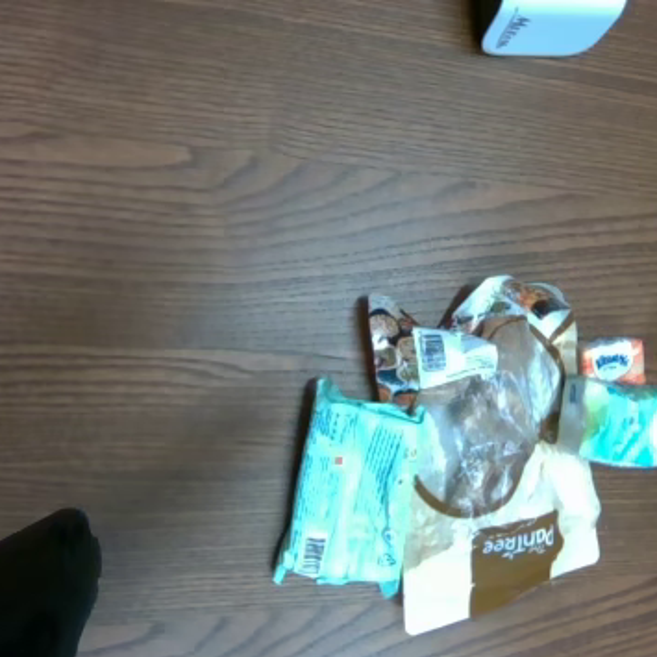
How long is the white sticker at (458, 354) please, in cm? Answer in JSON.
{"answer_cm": 4.8}
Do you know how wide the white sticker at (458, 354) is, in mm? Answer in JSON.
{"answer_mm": 30}
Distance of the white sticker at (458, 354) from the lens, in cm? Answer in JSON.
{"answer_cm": 36.5}
